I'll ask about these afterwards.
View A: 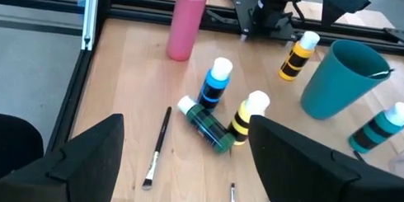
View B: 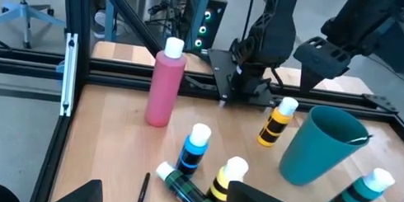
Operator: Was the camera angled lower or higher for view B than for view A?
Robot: higher
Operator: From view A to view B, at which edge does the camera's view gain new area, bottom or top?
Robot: top
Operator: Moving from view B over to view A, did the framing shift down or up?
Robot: down
